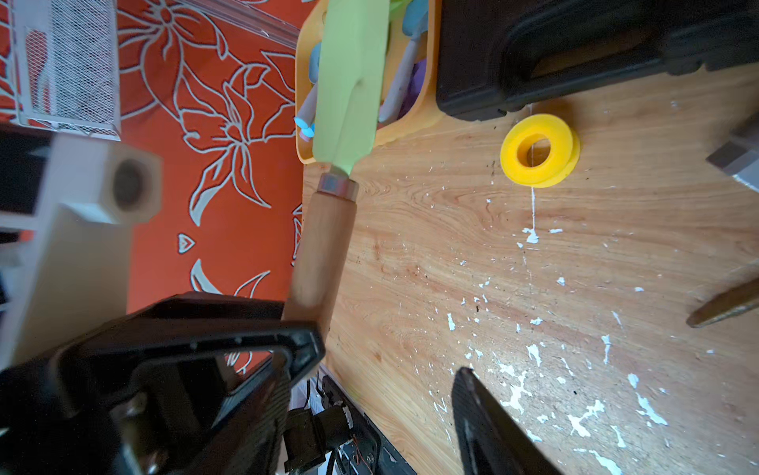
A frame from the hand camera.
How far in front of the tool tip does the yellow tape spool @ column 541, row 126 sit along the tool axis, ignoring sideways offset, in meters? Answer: 0.18 meters forward.
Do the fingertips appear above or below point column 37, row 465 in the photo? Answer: The fingertips appear above point column 37, row 465 in the photo.
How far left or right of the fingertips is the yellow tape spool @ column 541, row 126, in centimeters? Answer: From here, 15 centimeters to the right.
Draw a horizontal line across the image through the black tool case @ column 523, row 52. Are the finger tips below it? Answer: Yes.
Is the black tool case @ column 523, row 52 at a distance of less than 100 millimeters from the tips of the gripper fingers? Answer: no
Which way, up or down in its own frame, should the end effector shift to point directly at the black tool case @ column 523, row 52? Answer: Shift up.
